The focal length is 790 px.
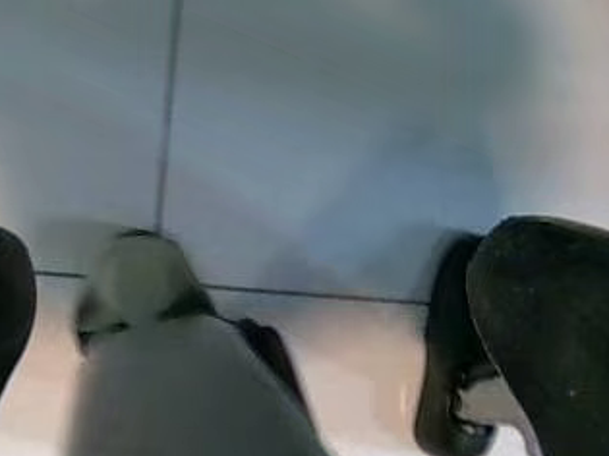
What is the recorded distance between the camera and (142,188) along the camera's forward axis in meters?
0.591

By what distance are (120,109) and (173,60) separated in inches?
2.16

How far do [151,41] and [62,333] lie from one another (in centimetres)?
23.1

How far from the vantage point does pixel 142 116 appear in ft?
1.935

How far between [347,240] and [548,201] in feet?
0.596

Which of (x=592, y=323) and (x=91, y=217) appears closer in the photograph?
(x=592, y=323)

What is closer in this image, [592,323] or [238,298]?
[592,323]

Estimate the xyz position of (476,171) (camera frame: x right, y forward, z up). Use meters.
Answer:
(0.140, 0.678, 0.047)

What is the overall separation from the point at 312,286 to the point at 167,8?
0.800ft

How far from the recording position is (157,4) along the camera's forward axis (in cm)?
59.1

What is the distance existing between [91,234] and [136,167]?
0.061 m

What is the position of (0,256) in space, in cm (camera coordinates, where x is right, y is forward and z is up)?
(-3.7, 9.3, -0.3)

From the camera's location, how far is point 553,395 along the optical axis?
9.1 centimetres

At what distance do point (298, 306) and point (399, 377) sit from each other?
0.107m

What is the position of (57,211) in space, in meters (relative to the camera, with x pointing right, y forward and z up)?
(-0.183, 0.571, 0.012)

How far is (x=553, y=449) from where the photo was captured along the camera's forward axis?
9.1cm

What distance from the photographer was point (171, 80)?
596 mm

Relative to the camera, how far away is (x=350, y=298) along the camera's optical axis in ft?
2.129

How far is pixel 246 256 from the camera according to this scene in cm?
61.8

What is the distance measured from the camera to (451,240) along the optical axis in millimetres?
673
